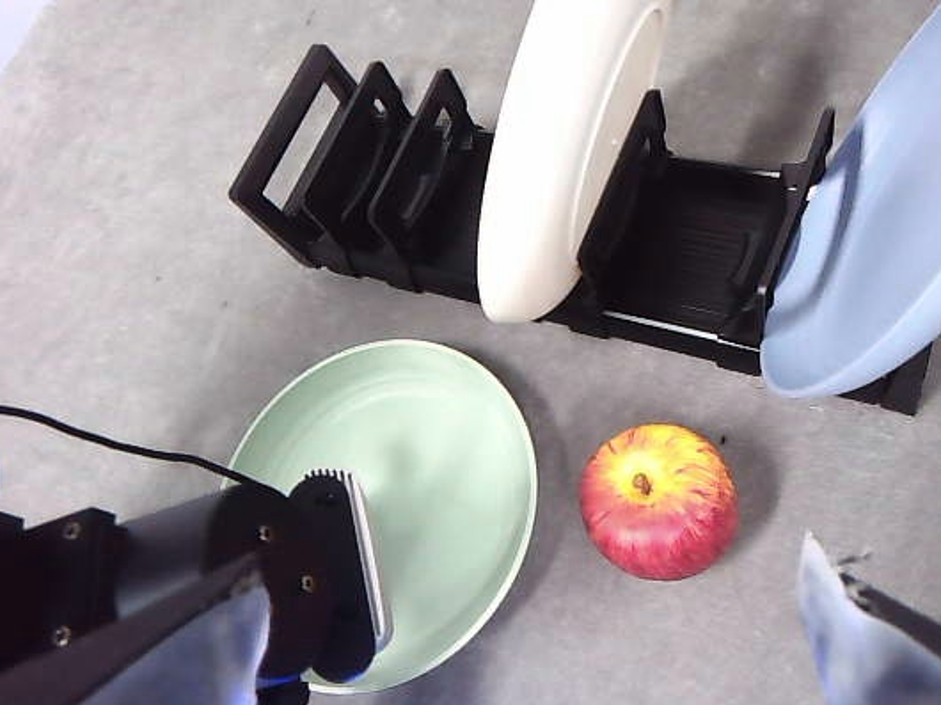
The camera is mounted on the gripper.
the apple z-depth:
13.9 in
gripper tip distance to the cream-white plate located at <570, 153>:
8.9 in
hand lateral shift for the green plate located at <419, 462>:
Left: 2.8 in
wrist frame vert delta from the gripper's centerline to the blue plate located at <925, 196>:
Up: 1.5 in
the green plate located at <419, 462> along-axis offset from fingertips:
12.5 in
the blue plate located at <925, 196> ahead of fingertips along the approach axis:
9.6 in
forward distance from the fingertips along the approach axis to the plate rack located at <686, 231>:
14.2 in
lateral and vertical TCP move to the plate rack:
Right: 3.4 in, up: 0.3 in
